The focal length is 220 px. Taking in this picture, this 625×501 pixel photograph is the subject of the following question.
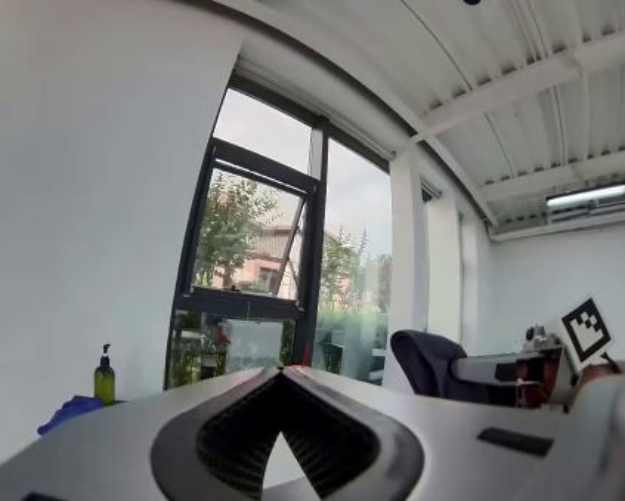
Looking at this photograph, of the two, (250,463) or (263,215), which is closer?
(250,463)

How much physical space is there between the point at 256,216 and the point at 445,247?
2.20m

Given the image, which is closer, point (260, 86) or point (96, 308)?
point (96, 308)

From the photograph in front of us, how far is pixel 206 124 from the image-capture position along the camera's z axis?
2.710 ft

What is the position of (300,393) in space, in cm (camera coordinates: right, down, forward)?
(-0.4, 6.2, 8.6)

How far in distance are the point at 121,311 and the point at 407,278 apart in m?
1.80

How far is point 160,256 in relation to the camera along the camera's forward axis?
660mm

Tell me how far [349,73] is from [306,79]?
310 mm

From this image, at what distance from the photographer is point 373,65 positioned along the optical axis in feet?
4.65

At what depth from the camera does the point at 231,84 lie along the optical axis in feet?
4.11

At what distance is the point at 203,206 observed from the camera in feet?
3.37

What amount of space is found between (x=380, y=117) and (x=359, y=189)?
0.64m

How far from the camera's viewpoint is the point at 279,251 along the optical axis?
4.447 ft

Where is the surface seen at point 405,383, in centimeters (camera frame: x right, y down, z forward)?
(73.9, 100.1, 151.3)

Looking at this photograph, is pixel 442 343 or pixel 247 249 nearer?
pixel 442 343

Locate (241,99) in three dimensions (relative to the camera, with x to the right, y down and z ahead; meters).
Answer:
(-0.465, -1.070, 1.350)

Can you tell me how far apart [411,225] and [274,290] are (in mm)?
1238

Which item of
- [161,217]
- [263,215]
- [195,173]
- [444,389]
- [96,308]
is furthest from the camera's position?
[263,215]

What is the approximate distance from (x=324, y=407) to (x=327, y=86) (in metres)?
1.82

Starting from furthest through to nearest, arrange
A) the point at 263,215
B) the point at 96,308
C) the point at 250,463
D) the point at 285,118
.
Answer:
the point at 285,118
the point at 263,215
the point at 96,308
the point at 250,463

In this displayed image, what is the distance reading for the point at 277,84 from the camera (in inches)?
51.77

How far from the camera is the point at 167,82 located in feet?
2.39

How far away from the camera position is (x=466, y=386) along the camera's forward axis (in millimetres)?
211
